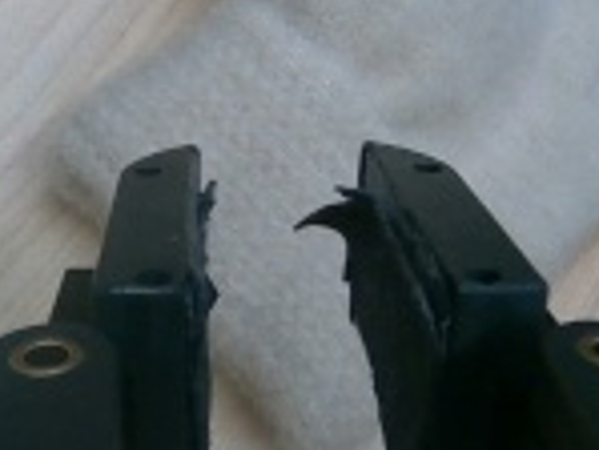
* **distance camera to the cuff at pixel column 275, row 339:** 142 mm.
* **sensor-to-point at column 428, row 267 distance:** 86 mm.
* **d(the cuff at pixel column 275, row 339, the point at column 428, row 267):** 60 mm.
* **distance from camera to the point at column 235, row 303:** 143 mm.
